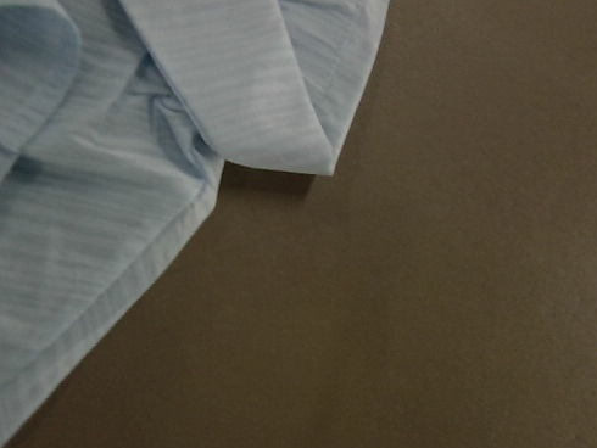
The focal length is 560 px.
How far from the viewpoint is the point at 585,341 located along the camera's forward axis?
23.9cm

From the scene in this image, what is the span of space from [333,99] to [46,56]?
9.9 centimetres

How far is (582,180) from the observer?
253 mm

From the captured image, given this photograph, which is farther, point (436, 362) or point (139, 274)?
point (436, 362)

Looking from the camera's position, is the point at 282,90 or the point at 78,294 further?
the point at 282,90

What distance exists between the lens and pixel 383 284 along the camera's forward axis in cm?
21.0

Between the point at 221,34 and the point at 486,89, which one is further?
the point at 486,89

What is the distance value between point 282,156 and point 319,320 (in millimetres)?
59

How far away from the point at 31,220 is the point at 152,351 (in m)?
0.06

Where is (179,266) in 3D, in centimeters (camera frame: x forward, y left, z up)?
(18.6, 4.0, -1.4)

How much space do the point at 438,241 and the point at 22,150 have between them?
5.93 inches

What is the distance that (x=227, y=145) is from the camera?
0.610ft

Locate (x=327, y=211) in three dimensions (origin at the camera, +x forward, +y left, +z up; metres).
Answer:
(0.207, -0.010, 0.005)

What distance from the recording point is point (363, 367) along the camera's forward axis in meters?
0.20

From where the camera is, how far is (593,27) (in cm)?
26.9

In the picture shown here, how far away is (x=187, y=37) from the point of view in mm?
194

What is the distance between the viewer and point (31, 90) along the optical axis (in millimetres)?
175

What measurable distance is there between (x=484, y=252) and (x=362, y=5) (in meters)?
0.11

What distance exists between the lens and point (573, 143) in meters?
0.25

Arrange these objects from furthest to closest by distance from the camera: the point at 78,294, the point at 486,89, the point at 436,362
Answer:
the point at 486,89 → the point at 436,362 → the point at 78,294

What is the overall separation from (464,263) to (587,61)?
0.12m

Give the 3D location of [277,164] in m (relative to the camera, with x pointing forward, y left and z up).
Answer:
(0.193, 0.007, 0.020)

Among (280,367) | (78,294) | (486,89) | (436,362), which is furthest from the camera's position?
(486,89)
